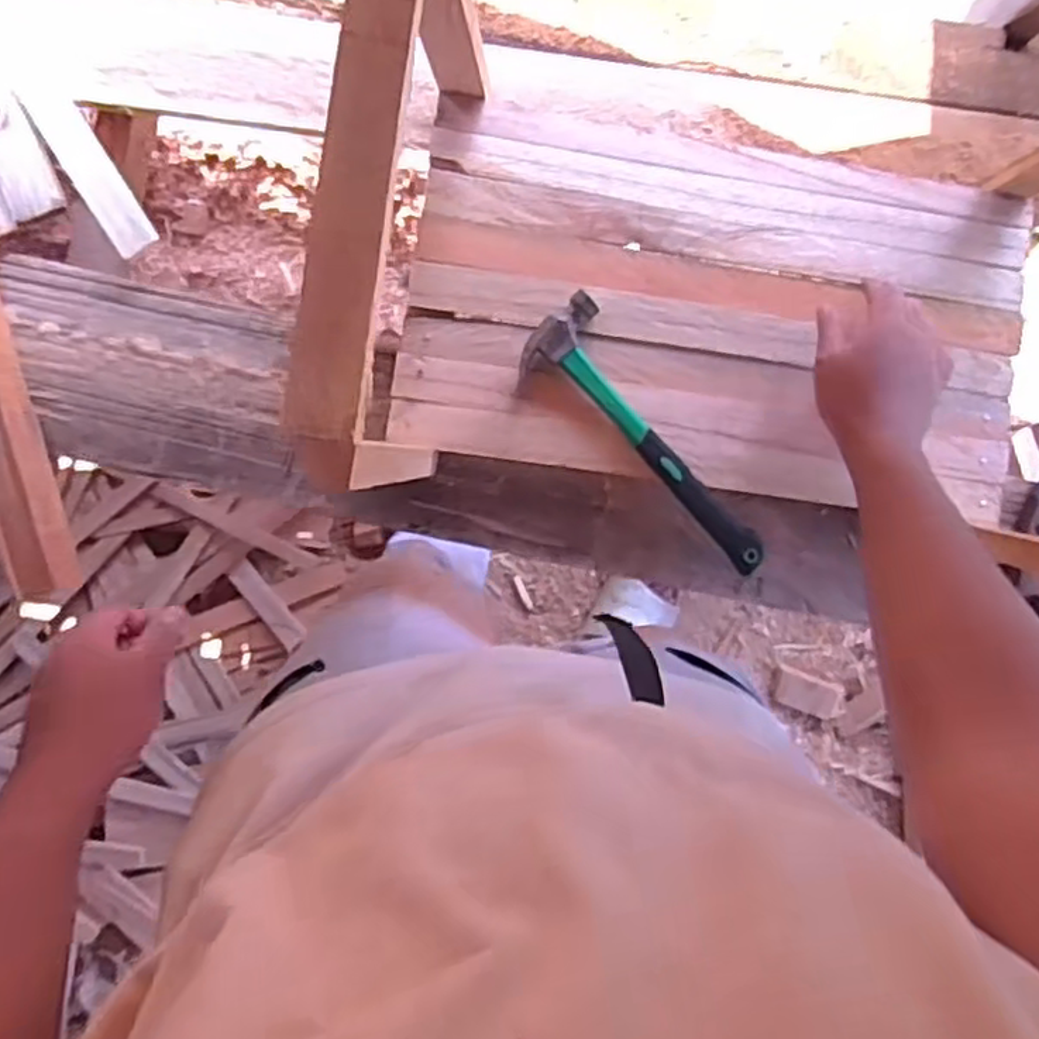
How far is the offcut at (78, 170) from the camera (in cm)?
69.5
